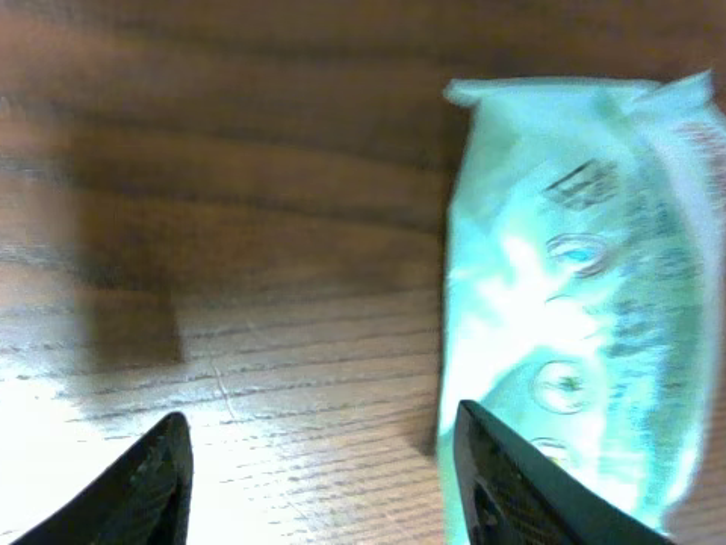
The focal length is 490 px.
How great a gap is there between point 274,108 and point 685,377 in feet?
0.420

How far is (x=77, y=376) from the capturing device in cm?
10.0

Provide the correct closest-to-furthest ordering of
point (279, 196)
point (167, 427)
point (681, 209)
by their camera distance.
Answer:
point (167, 427) → point (279, 196) → point (681, 209)

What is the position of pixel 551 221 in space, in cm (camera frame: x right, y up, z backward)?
(4.4, 1.2, -12.2)

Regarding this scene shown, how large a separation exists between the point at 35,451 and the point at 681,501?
0.655 ft

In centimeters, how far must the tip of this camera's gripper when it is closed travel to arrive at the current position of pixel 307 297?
3.6

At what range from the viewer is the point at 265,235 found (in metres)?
0.110

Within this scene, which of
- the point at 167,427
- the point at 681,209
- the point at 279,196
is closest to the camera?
the point at 167,427

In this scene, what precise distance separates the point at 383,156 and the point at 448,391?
6.3cm

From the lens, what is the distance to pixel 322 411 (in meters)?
0.123

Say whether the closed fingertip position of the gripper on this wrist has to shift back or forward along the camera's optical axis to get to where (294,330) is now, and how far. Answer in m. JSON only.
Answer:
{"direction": "forward", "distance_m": 0.022}

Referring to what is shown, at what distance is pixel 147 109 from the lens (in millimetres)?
97

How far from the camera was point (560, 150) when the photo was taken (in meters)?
0.119

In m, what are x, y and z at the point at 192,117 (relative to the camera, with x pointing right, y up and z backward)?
(-0.036, 0.033, -0.100)

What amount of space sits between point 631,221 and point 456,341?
0.167 feet

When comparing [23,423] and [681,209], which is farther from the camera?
[681,209]

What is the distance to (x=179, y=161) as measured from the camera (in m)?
0.101

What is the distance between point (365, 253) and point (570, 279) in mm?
51

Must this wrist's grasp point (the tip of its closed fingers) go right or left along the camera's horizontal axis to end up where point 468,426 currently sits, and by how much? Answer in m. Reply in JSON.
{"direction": "right", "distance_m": 0.029}

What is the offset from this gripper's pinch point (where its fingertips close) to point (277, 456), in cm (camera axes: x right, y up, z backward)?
(-1.1, -1.1, -2.6)

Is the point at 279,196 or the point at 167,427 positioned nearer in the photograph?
the point at 167,427

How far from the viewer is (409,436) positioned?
134 mm

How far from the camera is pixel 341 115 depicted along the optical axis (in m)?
0.112

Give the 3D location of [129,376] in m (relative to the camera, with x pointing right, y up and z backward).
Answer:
(-0.052, -0.023, -0.104)

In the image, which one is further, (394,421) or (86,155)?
(394,421)

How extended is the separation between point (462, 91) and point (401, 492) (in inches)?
4.18

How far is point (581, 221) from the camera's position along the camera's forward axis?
0.123m
